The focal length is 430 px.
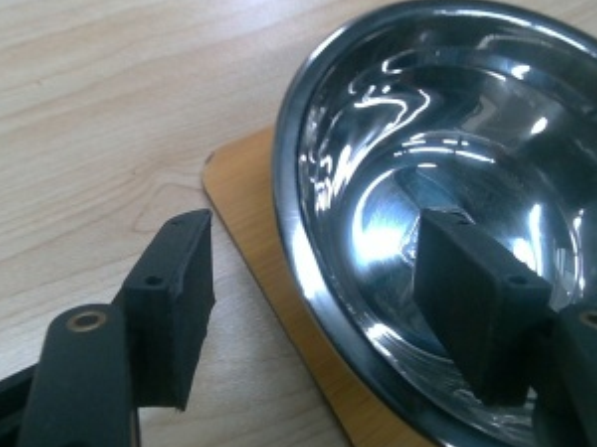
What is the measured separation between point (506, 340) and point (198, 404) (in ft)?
0.284

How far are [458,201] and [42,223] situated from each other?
137 millimetres

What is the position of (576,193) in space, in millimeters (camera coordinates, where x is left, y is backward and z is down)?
(-92, -148, -10)

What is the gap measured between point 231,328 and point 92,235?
0.177 ft

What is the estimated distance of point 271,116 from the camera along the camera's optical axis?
0.166 metres

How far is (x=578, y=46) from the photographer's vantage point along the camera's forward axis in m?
0.141

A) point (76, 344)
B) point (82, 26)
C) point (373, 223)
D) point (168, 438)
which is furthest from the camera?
point (82, 26)

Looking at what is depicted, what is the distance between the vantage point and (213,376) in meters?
0.127

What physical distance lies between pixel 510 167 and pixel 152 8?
15.4cm

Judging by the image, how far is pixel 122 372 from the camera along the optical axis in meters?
0.055

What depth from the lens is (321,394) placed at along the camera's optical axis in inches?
5.15

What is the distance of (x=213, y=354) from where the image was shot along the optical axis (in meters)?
0.129

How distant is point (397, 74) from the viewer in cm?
13.9

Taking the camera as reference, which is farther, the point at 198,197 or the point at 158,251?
the point at 198,197

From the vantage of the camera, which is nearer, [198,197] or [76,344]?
[76,344]

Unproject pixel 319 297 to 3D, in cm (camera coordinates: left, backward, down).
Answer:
(-0.4, -9.0, 1.5)

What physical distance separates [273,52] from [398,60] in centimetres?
6.3

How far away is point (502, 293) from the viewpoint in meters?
0.072

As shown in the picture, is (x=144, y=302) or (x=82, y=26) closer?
(x=144, y=302)

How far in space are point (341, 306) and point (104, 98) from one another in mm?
121

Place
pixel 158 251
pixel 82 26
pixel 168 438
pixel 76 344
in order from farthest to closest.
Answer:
pixel 82 26, pixel 168 438, pixel 158 251, pixel 76 344

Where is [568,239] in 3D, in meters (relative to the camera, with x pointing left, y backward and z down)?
(-0.088, -0.147, 0.005)

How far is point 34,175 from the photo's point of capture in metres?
0.138
